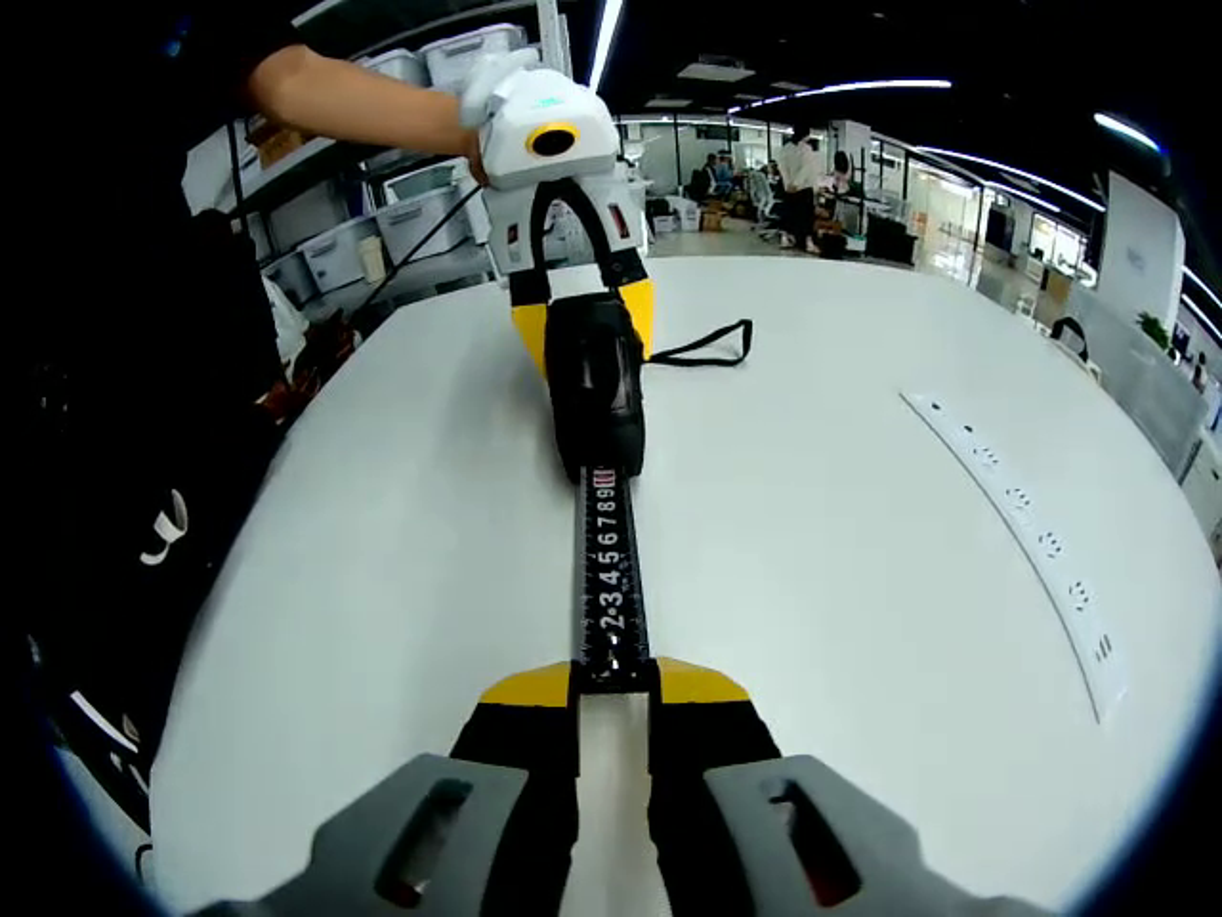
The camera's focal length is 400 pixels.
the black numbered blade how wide 2.3 centimeters
